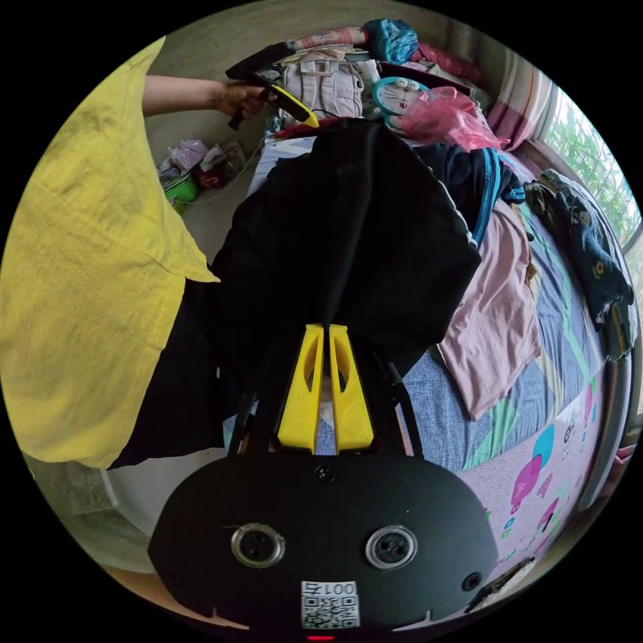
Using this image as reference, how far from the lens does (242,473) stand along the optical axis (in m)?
0.04

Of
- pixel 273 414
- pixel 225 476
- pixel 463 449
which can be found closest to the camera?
pixel 225 476

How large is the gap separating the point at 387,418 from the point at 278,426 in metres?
0.04

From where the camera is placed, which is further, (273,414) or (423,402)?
(423,402)

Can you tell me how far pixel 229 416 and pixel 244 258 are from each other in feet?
0.71

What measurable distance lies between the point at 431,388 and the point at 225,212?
168.3cm

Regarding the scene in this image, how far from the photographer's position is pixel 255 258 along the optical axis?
0.22 m

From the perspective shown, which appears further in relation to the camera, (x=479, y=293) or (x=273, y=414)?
(x=479, y=293)

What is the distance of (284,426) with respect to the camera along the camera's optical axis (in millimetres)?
63

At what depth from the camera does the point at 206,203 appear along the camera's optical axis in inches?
50.21

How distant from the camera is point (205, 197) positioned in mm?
1306

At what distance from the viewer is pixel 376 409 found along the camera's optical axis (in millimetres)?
68

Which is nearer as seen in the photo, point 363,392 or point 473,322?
point 363,392

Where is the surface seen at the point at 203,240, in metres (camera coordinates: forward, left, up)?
(1.158, 0.906, 0.672)

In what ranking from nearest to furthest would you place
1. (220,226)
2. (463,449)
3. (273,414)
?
(273,414), (463,449), (220,226)

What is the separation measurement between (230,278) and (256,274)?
0.04 meters

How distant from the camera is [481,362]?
207 millimetres

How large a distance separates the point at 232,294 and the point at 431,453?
33.5cm

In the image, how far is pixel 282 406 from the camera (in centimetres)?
6.9

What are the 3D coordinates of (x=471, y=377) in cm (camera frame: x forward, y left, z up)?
(20.5, -20.2, -6.5)

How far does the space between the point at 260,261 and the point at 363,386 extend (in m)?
0.20

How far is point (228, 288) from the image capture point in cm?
22.1

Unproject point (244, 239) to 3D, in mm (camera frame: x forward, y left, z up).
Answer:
(223, 107, 121)
